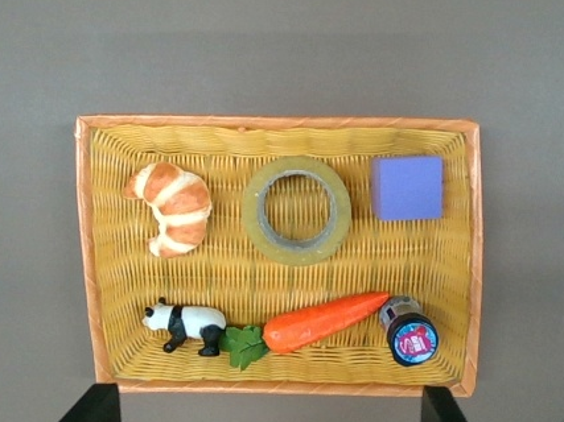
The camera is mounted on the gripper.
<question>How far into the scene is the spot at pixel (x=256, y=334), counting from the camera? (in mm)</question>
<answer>Around 553 millimetres.</answer>
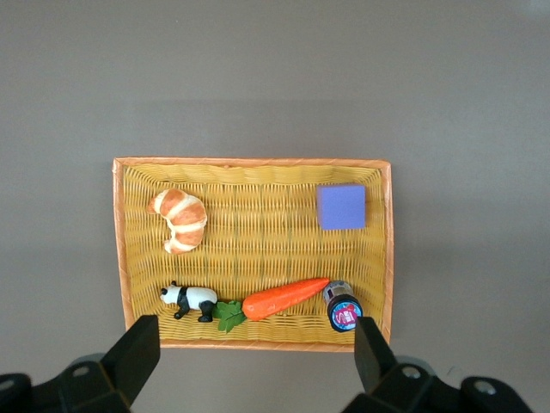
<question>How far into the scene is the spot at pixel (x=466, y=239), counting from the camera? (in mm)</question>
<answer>Around 540 millimetres.</answer>
